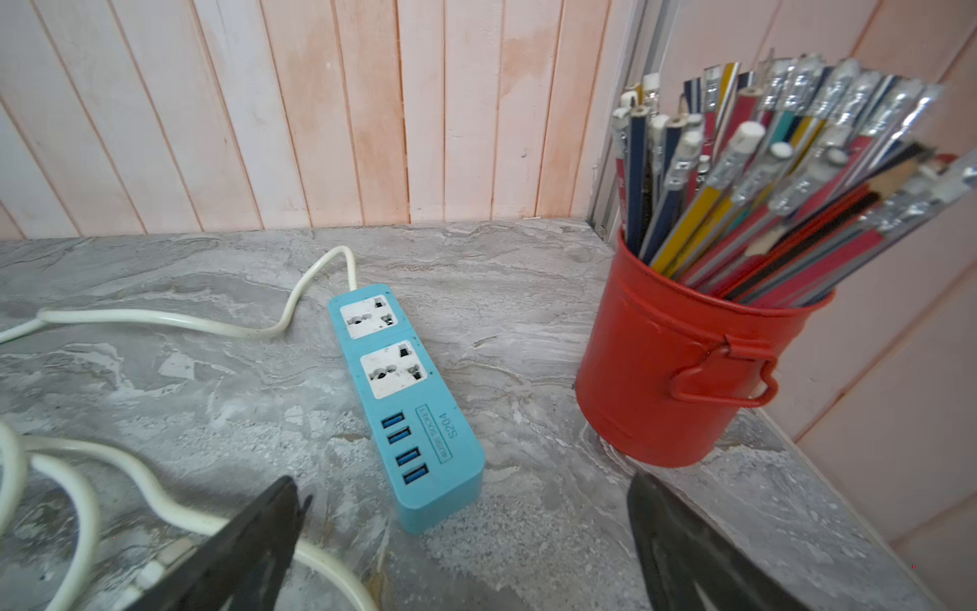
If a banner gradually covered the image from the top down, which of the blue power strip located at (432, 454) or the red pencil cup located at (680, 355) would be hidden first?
the red pencil cup
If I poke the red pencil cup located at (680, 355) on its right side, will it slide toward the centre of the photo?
yes
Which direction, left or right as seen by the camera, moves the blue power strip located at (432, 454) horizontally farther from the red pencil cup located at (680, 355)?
left
